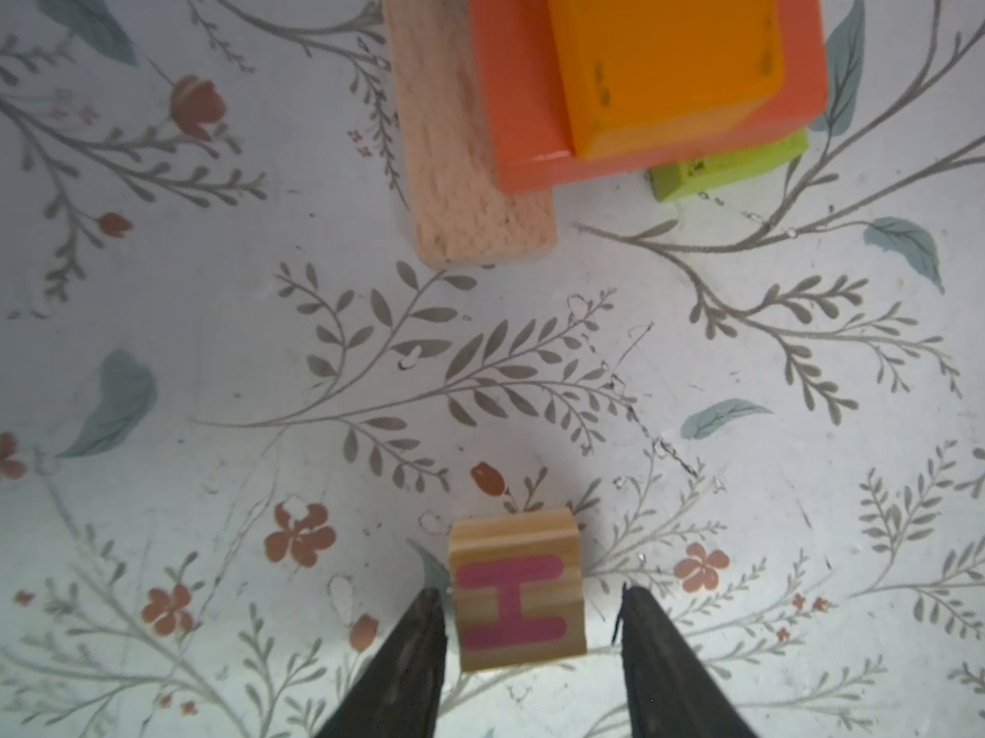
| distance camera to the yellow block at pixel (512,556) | 9.5 cm. |
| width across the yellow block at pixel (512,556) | 2.9 cm. |
